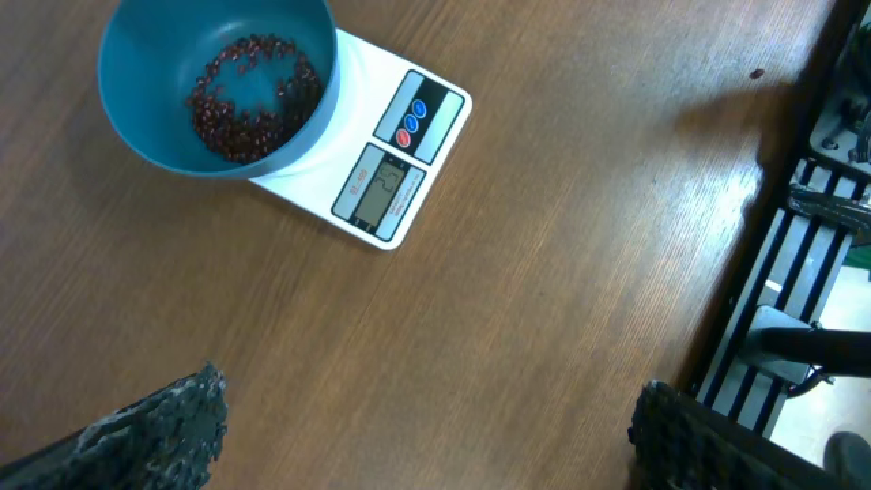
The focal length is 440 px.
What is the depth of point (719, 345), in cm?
34.3
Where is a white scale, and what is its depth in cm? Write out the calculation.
Location: (358, 181)
Endpoints: (323, 218), (406, 62)
Apparent size = √((406 − 323)² + (218 − 62)²) = 177 px
Actual size ≈ 15.1 cm
Depth = focal length × actual size / apparent size = 440 × 15.1 / 177 = 37.5 cm
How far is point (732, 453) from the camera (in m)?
0.068
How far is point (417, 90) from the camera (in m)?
0.376
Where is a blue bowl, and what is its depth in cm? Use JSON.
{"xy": [168, 36], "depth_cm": 33.8}
